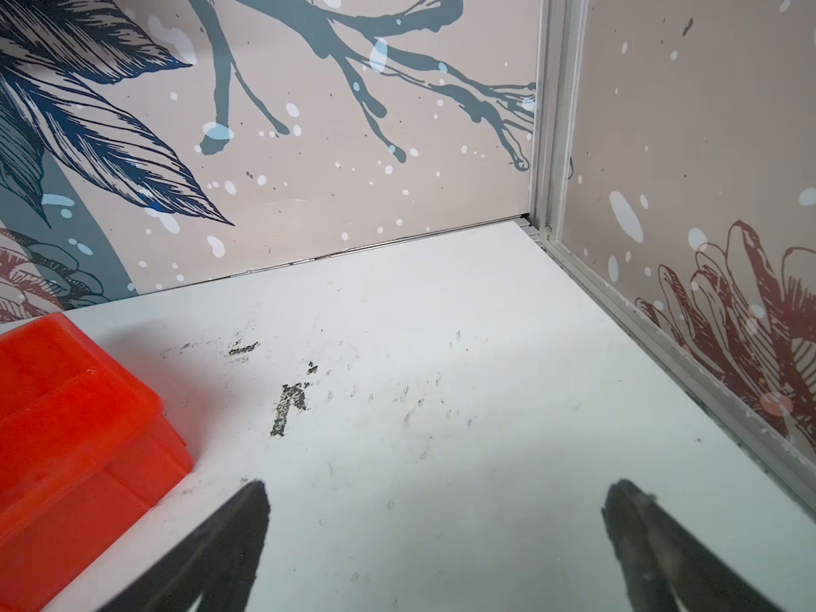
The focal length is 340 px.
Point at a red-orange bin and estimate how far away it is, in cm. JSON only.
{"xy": [34, 424], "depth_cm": 26.7}
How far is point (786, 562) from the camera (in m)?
0.17
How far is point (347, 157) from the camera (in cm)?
43.7
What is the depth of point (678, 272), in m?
0.32
